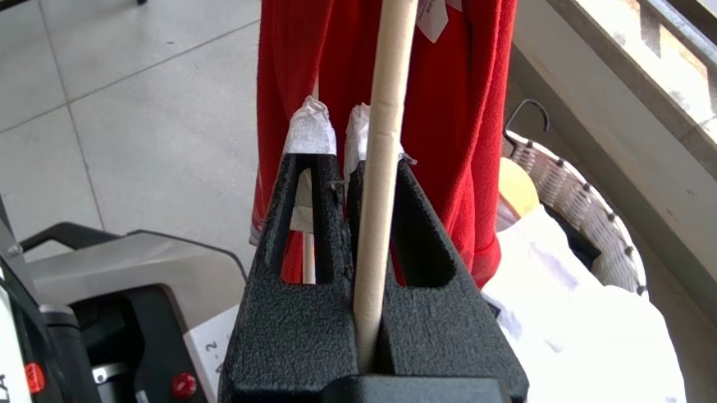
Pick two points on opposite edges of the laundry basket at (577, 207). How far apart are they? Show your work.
Actual size ≈ 21.1 cm
Edge pixels: (523, 137), (647, 299)
Apparent size = √((647 - 523)² + (299 - 137)²) = 204 px
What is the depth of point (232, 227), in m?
1.00
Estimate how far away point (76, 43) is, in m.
1.26
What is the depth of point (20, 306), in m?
0.40
